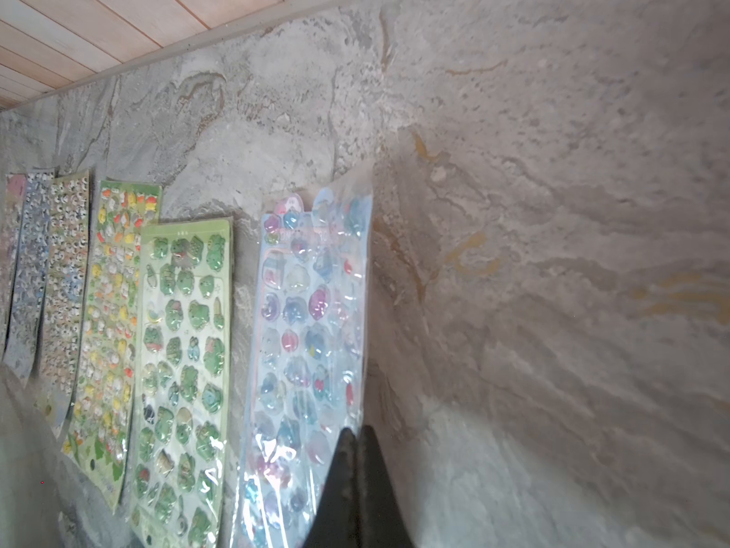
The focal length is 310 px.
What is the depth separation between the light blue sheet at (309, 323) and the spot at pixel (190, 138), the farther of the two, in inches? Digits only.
2.8
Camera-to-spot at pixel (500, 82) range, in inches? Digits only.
4.1
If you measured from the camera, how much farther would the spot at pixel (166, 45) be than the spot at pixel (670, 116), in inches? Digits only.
5.6
